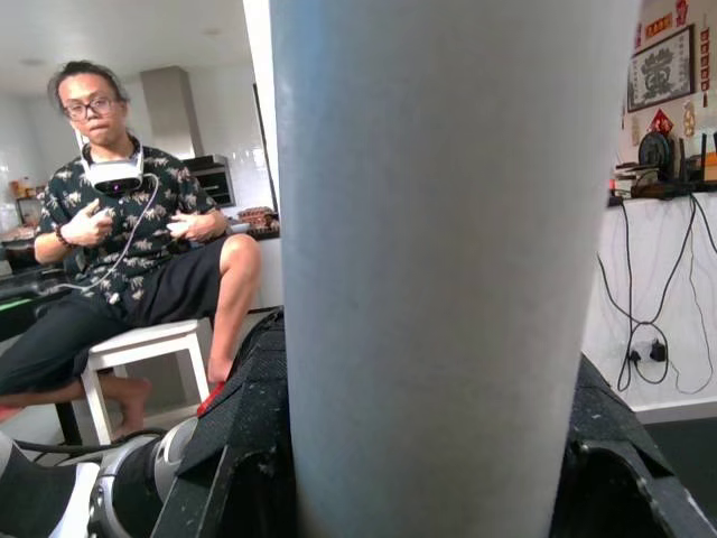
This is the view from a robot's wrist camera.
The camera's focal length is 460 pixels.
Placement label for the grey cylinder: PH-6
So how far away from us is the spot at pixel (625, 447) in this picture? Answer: 60 mm
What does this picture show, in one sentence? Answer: It shows a close-up of a smooth grey cylinder in front of a gripper, with a seated person and a home interior in the background.
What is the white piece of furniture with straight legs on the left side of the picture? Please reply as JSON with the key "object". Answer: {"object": "stool"}
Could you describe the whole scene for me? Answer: A large pale grey cylinder fills the middle of the view, held close to the camera between dark gripper parts. To the left, someone in glasses and a dark patterned shirt sits on a white stool in a kitchen area, with a white device around the neck. On the right, black cables hang down a white wall below a shelf, with a framed picture and red and gold decorations above.
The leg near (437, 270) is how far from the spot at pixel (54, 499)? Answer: 361 mm
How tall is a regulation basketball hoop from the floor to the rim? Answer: A regulation basketball rim is 10 feet, or about 3.05 metres, above the floor.
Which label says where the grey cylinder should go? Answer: The grey cylinder should go to PH-6.
